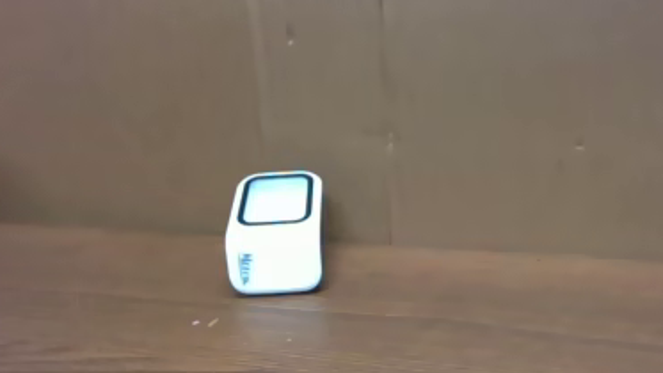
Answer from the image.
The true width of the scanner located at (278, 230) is 9 centimeters.
